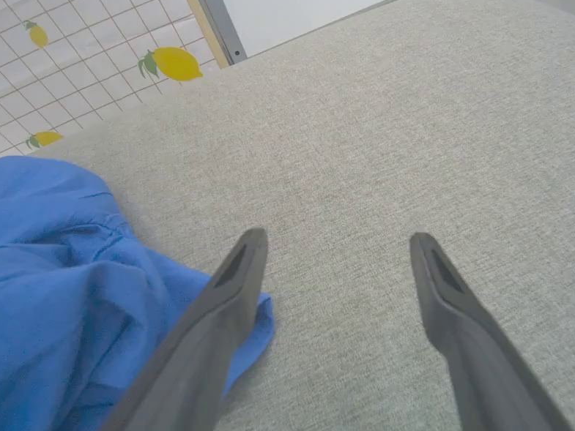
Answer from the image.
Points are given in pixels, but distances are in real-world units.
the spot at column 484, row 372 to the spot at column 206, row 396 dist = 5 cm.
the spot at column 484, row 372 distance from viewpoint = 6 cm.
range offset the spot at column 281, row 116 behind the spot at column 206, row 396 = 20 cm.
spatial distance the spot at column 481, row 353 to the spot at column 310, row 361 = 10 cm.
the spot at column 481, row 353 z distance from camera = 7 cm.
